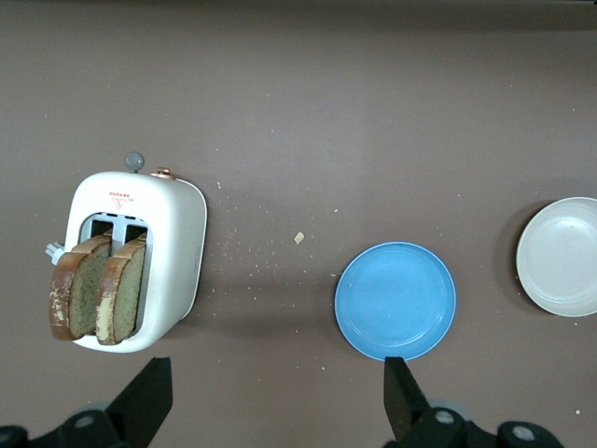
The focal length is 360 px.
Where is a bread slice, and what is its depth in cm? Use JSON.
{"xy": [123, 270], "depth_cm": 37.4}
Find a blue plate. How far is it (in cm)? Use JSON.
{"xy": [395, 291], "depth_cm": 59.9}
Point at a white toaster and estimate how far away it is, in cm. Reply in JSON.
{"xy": [160, 204], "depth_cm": 43.0}
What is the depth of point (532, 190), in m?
0.60
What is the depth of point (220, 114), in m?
0.58
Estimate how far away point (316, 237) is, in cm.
59.6
